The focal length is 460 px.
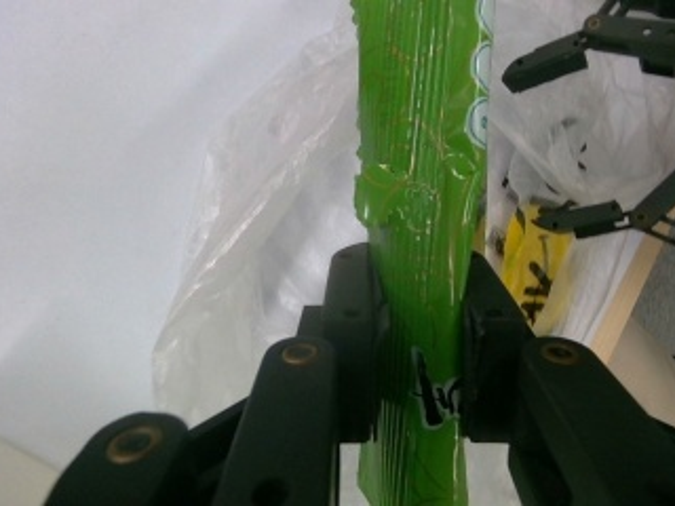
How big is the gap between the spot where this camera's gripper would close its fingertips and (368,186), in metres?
0.031

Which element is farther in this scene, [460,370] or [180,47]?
[180,47]

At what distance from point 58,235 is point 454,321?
23.6 cm

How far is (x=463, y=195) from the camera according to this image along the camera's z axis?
0.082 metres

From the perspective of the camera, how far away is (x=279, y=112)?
28.4 centimetres

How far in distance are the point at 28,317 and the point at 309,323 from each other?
215 millimetres

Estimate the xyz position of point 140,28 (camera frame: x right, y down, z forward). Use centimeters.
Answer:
(-11.4, -13.1, 26.9)

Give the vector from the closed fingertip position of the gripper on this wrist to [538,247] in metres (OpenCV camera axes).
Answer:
(0.103, -0.010, 0.153)

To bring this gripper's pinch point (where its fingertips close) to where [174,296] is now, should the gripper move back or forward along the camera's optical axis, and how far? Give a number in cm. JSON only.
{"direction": "forward", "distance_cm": 14.5}

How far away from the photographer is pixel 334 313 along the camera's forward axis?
81 mm

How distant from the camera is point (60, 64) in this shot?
0.842 ft

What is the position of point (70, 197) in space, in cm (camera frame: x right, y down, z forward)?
(-14.3, -3.0, 25.1)

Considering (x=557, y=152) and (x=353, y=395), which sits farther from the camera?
(x=557, y=152)

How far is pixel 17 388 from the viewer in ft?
0.771

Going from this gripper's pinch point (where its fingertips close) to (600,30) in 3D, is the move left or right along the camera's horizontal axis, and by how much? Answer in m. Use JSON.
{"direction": "right", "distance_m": 0.109}

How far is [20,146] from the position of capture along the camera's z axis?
0.811 feet

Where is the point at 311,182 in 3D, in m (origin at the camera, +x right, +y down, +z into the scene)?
(-0.016, -0.044, 0.283)

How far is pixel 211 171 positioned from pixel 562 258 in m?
0.210

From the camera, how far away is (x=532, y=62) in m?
0.227

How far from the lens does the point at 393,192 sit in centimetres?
8.6

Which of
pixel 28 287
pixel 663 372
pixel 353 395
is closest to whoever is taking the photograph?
pixel 353 395

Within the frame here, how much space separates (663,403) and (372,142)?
42.6 cm

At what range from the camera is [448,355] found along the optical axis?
0.084m

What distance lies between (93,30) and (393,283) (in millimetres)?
264

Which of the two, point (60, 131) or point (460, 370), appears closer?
point (460, 370)

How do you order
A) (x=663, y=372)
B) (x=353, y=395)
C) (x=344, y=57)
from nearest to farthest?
1. (x=353, y=395)
2. (x=344, y=57)
3. (x=663, y=372)

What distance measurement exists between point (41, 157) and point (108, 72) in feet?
0.196
